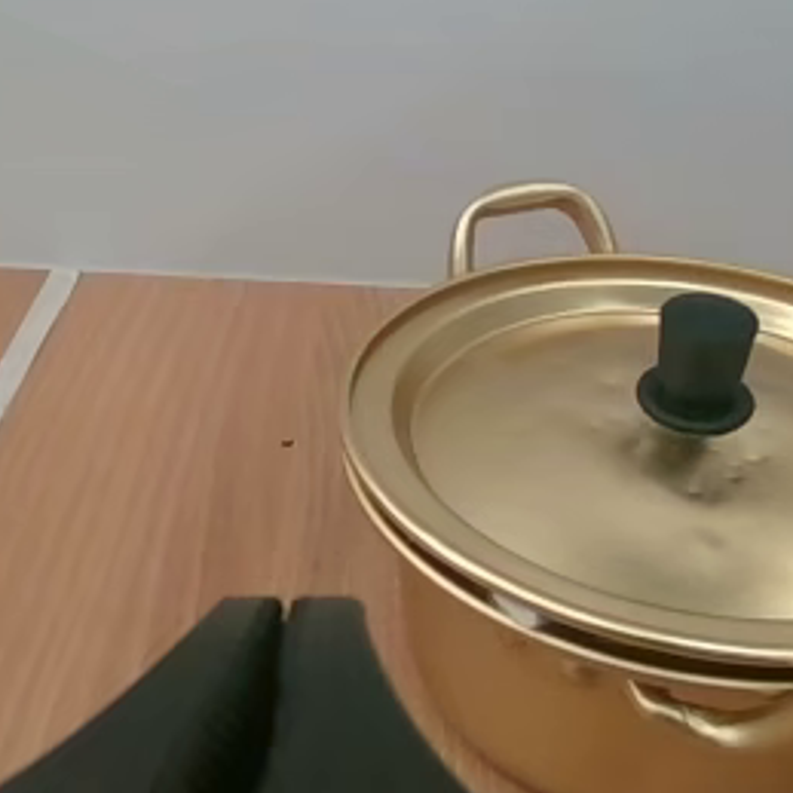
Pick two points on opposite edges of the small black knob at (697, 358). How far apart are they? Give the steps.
Real span ~ 3.4 cm
Opposite edges: (694, 435), (700, 292)
Span in pixels = sqrt((700 - 694)**2 + (435 - 292)**2) = 143 px
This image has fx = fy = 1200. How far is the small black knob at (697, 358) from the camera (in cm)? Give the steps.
Depth = focal length * real span / span in pixels = 1200 * 3.4 / 143 = 28.5 cm
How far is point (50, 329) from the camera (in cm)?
45.7
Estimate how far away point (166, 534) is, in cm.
35.7
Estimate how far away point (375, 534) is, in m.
0.362
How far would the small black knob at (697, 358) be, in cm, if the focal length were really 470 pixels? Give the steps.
Depth = focal length * real span / span in pixels = 470 * 3.4 / 143 = 11.2 cm
